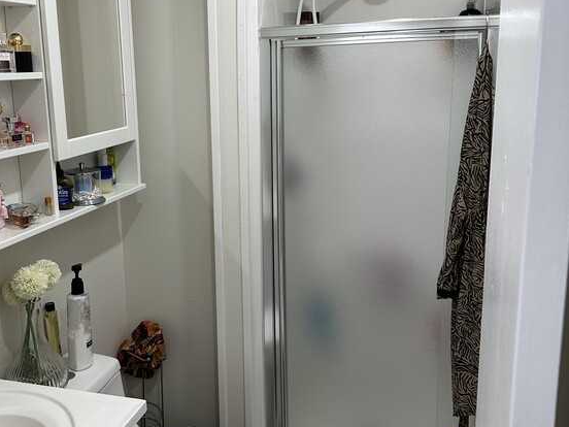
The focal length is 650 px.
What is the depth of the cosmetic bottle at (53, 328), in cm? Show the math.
Edge pixels: (50, 301), (56, 352)
Physical size ≈ 14.6 cm
Size in the image = √((56 - 50)² + (352 - 301)²) = 51 px
Distance from the camera = focal length × physical size / size in the image = 650 × 14.6 / 51 = 186.1 cm
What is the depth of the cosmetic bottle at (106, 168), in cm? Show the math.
Edge pixels: (103, 149), (108, 193)
Physical size ≈ 14.1 cm
Size in the image = √((108 - 103)² + (193 - 149)²) = 44 px
Distance from the camera = focal length × physical size / size in the image = 650 × 14.1 / 44 = 208.3 cm
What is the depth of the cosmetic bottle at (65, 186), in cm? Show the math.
Edge pixels: (59, 163), (62, 210)
Physical size ≈ 13.4 cm
Size in the image = √((62 - 59)² + (210 - 163)²) = 47 px
Distance from the camera = focal length × physical size / size in the image = 650 × 13.4 / 47 = 185.3 cm
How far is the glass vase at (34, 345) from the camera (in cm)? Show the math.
Edge pixels: (35, 300), (35, 384)
Physical size ≈ 22.6 cm
Size in the image = 384 - 300 = 84 px
Distance from the camera = focal length × physical size / size in the image = 650 × 22.6 / 84 = 174.9 cm
